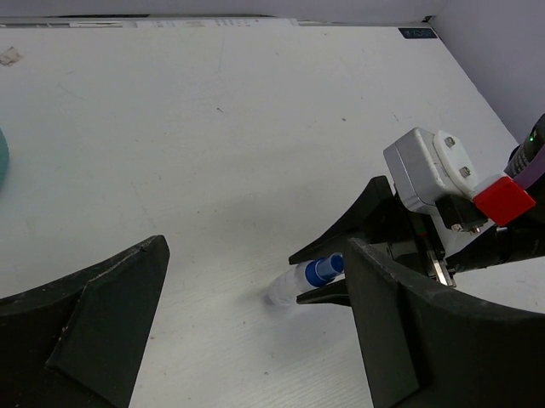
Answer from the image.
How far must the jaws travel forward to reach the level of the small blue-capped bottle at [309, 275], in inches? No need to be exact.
2 in.
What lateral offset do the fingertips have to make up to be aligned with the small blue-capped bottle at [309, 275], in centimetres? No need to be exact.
4 cm to the right.
